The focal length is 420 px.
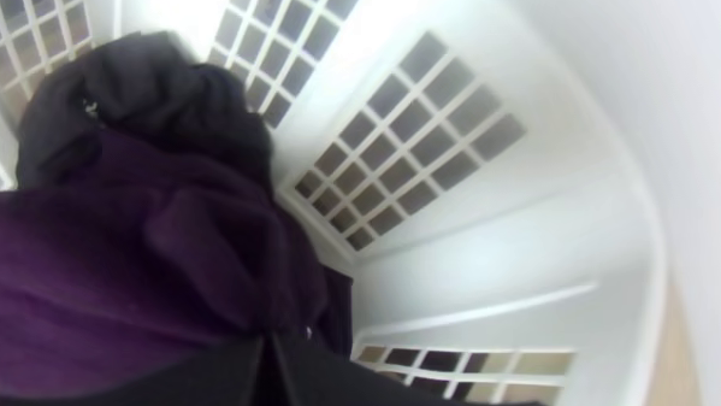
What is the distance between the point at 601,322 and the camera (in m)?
0.185

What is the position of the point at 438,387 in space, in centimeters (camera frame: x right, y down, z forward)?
(5.2, 10.8, 23.1)

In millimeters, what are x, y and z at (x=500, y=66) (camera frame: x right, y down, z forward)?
(78, -73, 209)

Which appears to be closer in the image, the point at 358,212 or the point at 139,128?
the point at 139,128

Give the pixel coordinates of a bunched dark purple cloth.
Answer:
(116, 272)

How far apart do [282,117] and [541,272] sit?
21.7 centimetres

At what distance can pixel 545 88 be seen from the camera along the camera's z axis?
0.669 feet

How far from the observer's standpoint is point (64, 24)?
21.5 cm

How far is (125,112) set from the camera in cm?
24.3

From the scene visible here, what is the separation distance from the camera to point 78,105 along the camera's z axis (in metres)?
0.221

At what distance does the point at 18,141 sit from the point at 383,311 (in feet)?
1.050

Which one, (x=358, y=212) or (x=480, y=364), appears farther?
(x=358, y=212)

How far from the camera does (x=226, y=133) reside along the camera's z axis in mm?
300

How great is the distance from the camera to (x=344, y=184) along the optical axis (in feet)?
1.068

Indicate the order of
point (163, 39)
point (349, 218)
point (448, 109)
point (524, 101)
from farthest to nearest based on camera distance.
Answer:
point (349, 218)
point (163, 39)
point (448, 109)
point (524, 101)

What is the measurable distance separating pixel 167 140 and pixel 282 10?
0.400 feet

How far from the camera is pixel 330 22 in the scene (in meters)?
0.242

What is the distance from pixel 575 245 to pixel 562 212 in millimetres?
20
